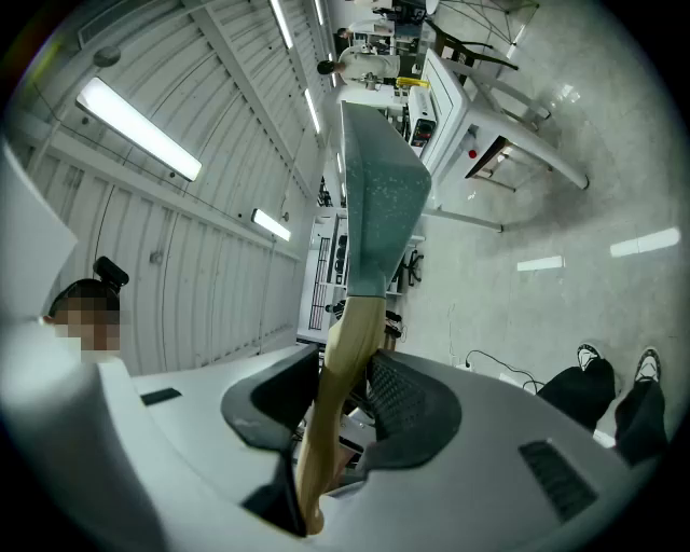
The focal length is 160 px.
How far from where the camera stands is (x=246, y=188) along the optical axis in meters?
2.165

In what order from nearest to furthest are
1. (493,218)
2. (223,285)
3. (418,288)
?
1. (493,218)
2. (223,285)
3. (418,288)

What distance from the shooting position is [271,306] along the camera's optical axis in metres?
3.409

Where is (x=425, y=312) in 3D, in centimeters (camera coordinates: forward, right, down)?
(219.4, 115.5, 57.5)

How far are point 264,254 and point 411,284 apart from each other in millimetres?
2836

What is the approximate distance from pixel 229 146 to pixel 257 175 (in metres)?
0.746

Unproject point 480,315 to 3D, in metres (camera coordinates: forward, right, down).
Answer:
(1.089, 1.100, 0.351)

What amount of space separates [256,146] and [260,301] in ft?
9.251

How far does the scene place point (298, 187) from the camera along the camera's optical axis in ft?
12.598

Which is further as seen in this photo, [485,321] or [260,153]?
[260,153]

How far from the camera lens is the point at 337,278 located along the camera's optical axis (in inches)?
161.81

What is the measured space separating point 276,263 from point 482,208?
3.590 metres

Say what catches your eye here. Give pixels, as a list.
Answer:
- pan (378, 193)
- handle (340, 376)

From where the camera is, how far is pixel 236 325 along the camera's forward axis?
92.79 inches

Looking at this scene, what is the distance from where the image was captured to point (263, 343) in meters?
3.038

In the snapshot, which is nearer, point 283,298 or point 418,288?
point 418,288

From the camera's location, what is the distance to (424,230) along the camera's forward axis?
253.1 cm

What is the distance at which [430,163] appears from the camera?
54.0cm
